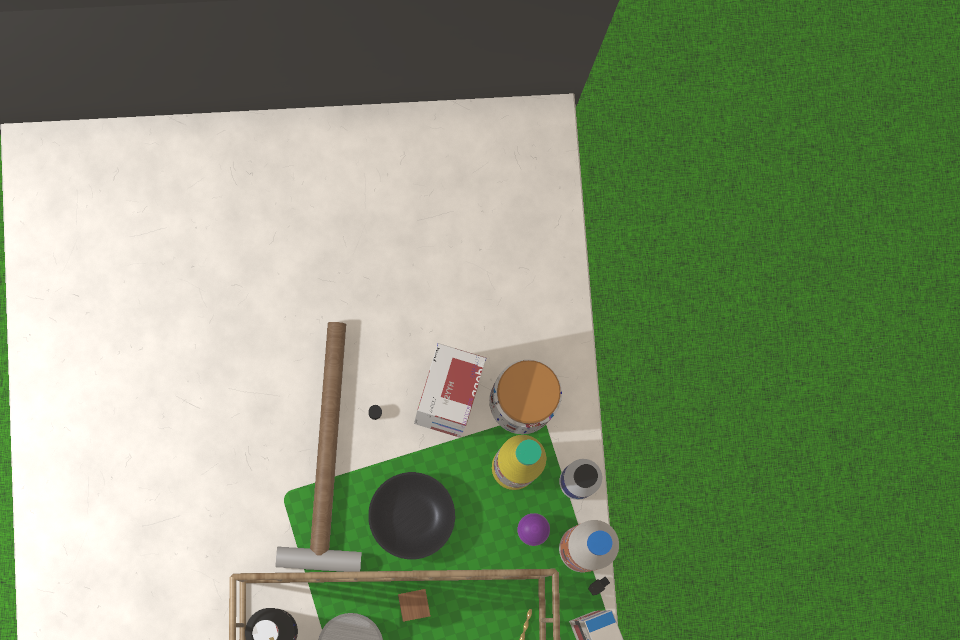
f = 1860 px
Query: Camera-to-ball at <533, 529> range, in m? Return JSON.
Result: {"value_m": 2.43}
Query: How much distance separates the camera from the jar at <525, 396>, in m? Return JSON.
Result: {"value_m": 2.38}
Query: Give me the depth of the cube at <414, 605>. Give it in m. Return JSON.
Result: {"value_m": 2.41}
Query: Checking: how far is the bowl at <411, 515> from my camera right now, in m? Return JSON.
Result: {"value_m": 2.46}
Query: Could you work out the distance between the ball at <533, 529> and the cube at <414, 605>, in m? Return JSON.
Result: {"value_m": 0.18}
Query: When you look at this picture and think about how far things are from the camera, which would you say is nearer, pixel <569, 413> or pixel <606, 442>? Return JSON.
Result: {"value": "pixel <569, 413>"}
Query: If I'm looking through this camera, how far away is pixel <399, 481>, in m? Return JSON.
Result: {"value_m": 2.45}
